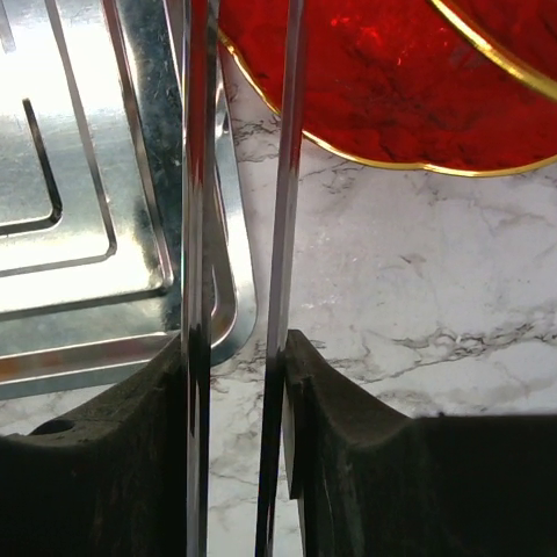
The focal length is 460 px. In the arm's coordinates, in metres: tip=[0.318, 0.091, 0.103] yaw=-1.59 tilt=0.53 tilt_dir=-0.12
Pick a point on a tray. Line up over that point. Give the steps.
Tray: pixel (42, 202)
Going straight down, the gripper lands at: (233, 260)
Gap right in the image ≈ -0.089 m
Gap up in the image ≈ 0.029 m
Image right, in the arm's axes = (cos(yaw), sin(yaw)) = (cos(-1.59), sin(-1.59)) = (-0.019, -1.000)
Image up, in the arm's axes = (-sin(yaw), cos(yaw)) = (1.000, -0.019)
Move = gap right × image right + gap up × image up = -0.089 × (-0.019, -1.000) + 0.029 × (1.000, -0.019) = (0.031, 0.088) m
New position = tip + move = (0.318, 0.091) + (0.031, 0.088) = (0.349, 0.179) m
Length of the move = √(0.031² + 0.088²) = 0.093 m
Lined up before the move (within 0.02 m)? 0.093 ≥ 0.02, so no
